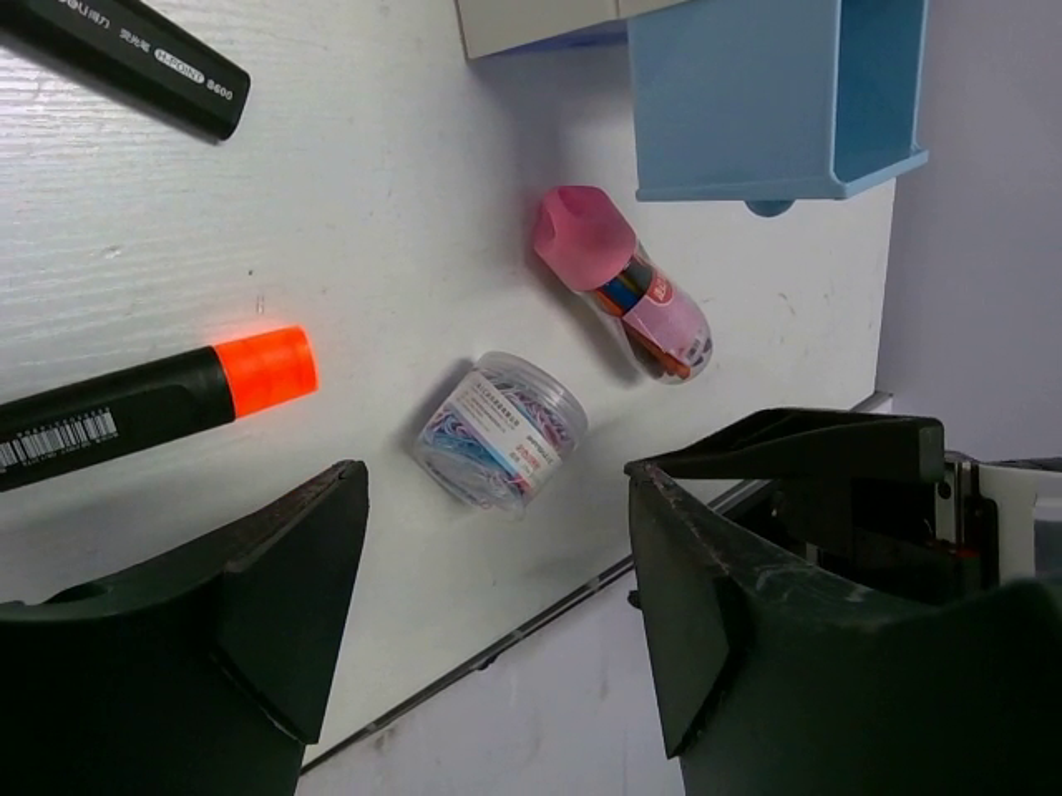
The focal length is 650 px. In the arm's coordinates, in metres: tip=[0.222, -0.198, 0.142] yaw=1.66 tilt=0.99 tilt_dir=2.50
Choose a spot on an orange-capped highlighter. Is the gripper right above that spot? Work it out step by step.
Orange-capped highlighter: at (93, 422)
Where the gripper would land: (269, 402)
Gap right in the image ≈ -0.053 m
Gap up in the image ≈ 0.001 m
Image right, in the arm's axes = (cos(yaw), sin(yaw)) = (cos(1.66), sin(1.66)) = (-0.089, 0.996)
Image up, in the arm's axes = (-sin(yaw), cos(yaw)) = (-0.996, -0.089)
Move = gap right × image right + gap up × image up = -0.053 × (-0.089, 0.996) + 0.001 × (-0.996, -0.089) = (0.004, -0.053) m
Goal = tip + move = (0.222, -0.198) + (0.004, -0.053) = (0.226, -0.251) m
Length of the move = √(0.004² + (-0.053)²) = 0.053 m
Lined up (within 0.02 m)? 0.053 ≥ 0.02, so no
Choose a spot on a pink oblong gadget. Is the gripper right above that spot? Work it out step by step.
Pink oblong gadget: at (588, 244)
Where the gripper would land: (269, 402)
Gap right in the image ≈ 0.145 m
Gap up in the image ≈ 0.056 m
Image right, in the arm's axes = (cos(yaw), sin(yaw)) = (cos(1.66), sin(1.66)) = (-0.089, 0.996)
Image up, in the arm's axes = (-sin(yaw), cos(yaw)) = (-0.996, -0.089)
Move = gap right × image right + gap up × image up = 0.145 × (-0.089, 0.996) + 0.056 × (-0.996, -0.089) = (-0.069, 0.139) m
Goal = tip + move = (0.222, -0.198) + (-0.069, 0.139) = (0.153, -0.059) m
Length of the move = √((-0.069)² + 0.139²) = 0.155 m
Lined up (within 0.02 m)? 0.155 ≥ 0.02, so no
